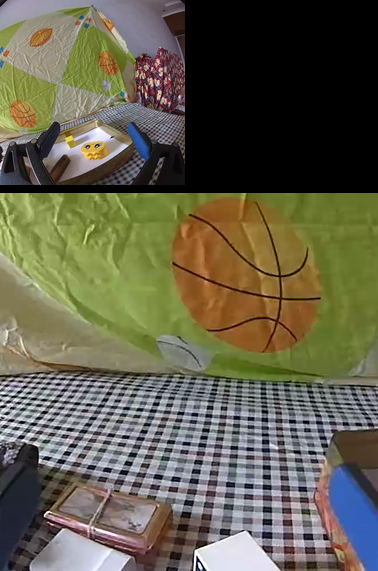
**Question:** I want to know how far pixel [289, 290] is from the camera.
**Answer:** about 33.8 cm

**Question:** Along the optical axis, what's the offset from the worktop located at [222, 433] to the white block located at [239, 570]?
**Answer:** about -17.0 cm

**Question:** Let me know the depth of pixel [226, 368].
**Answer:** about 40.8 cm

